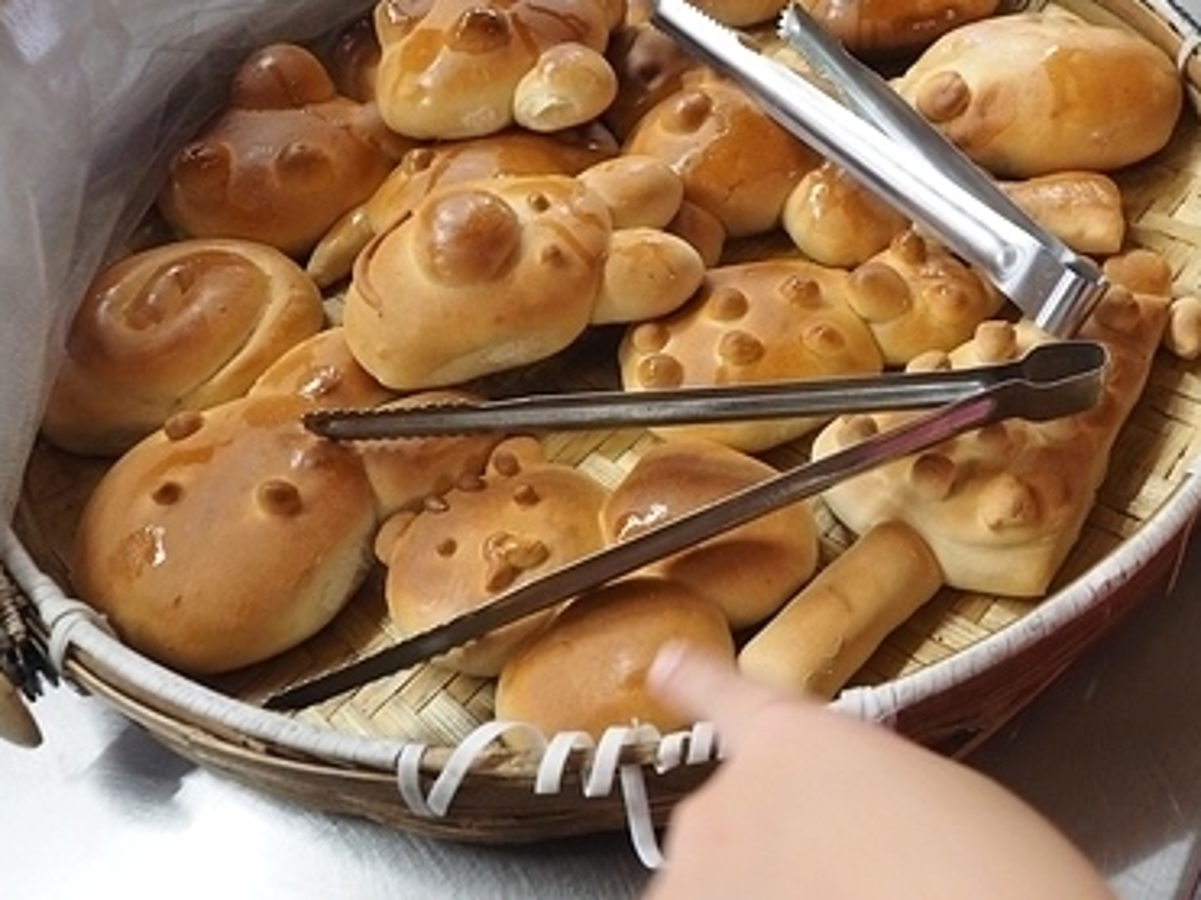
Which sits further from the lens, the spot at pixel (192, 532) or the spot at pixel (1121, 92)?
The spot at pixel (1121, 92).
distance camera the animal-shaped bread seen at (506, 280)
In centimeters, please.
61.9 cm.
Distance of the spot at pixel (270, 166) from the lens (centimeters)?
70.4 cm.
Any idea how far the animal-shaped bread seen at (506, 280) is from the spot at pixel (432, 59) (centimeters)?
13.7 cm.
